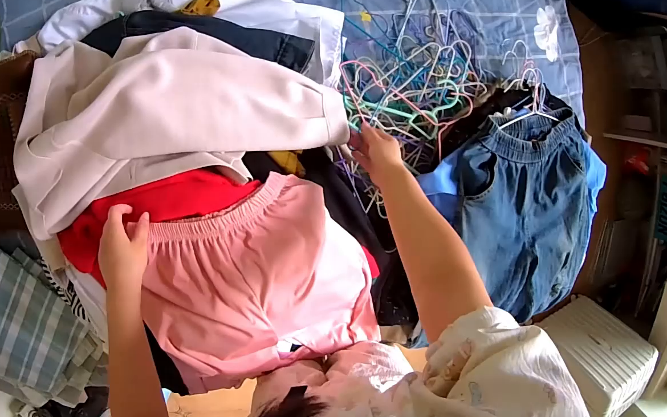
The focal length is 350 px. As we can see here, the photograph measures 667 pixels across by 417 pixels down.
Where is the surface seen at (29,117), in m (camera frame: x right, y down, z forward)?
(-0.514, -0.157, 0.418)

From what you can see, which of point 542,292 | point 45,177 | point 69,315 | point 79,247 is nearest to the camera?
point 45,177

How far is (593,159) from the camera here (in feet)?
2.69

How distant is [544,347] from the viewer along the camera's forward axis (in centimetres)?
24.4

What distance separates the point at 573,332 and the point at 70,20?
226.0cm

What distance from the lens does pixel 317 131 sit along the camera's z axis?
0.60 meters

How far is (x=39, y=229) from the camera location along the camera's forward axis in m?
0.41

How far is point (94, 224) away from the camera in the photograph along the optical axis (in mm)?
479

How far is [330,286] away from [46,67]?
2.259ft

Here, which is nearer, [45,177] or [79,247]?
[45,177]

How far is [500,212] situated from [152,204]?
27.36 inches

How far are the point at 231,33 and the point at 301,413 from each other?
59.4 centimetres

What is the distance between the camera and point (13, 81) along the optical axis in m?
0.51

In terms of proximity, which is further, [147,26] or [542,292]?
[542,292]

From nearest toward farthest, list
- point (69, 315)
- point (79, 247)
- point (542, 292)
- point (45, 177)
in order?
1. point (45, 177)
2. point (79, 247)
3. point (69, 315)
4. point (542, 292)

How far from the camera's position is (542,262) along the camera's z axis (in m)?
0.81

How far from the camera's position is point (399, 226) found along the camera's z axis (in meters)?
0.48

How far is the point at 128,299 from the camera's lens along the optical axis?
15.40 inches

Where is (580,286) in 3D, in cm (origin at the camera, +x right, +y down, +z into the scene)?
(147.8, 45.8, 165.5)

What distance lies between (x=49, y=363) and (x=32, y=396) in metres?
0.23

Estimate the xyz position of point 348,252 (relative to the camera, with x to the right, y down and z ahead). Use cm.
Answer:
(2.9, 8.1, 65.4)

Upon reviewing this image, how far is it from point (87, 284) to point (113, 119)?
0.32 meters
